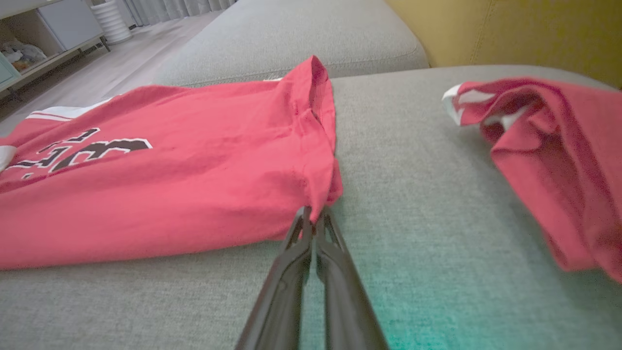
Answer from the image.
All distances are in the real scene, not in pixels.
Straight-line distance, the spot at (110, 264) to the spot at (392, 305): 14 cm.
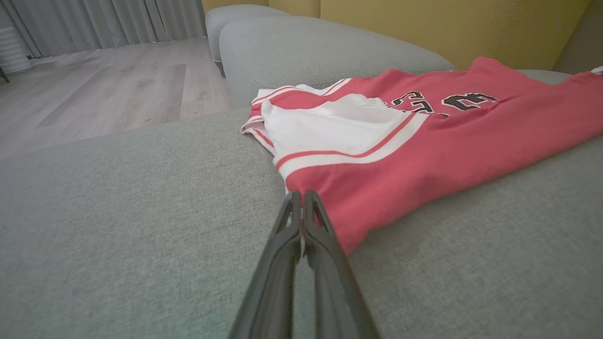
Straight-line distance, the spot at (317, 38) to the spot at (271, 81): 29 cm.
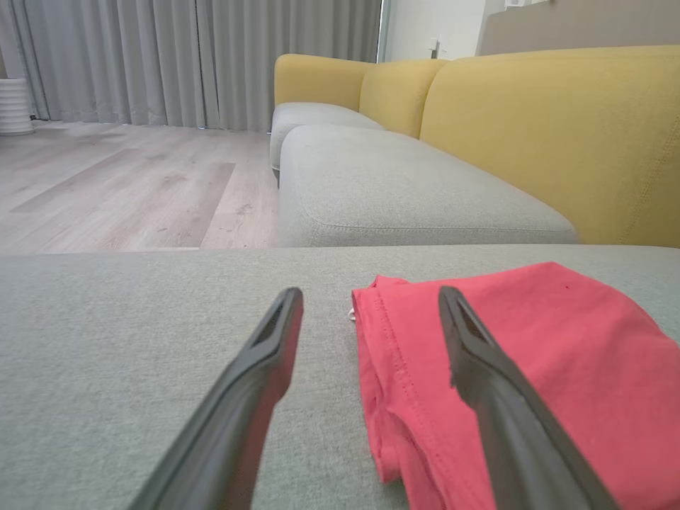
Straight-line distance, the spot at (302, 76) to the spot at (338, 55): 91 cm.
